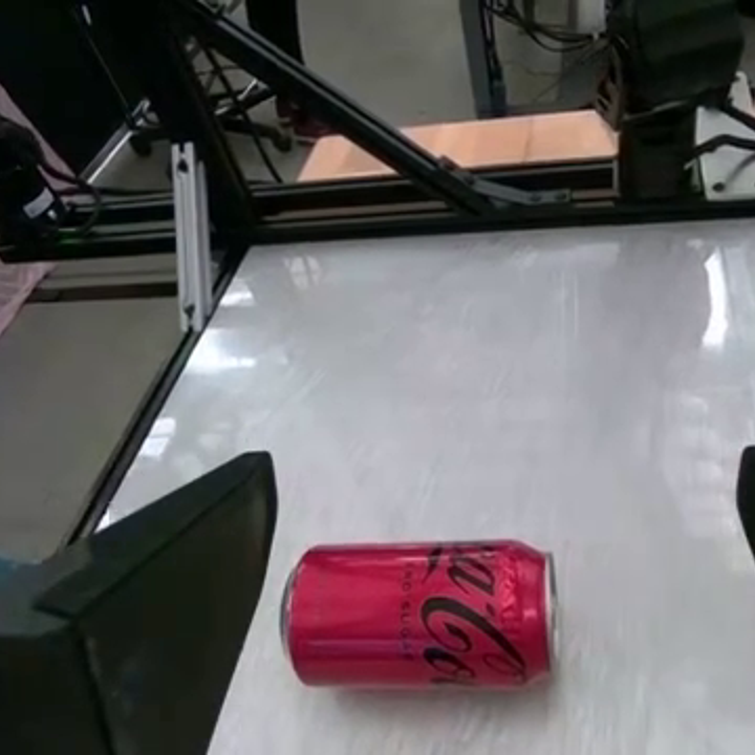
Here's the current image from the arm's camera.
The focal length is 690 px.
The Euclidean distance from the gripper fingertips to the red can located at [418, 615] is twenty-one centimetres.
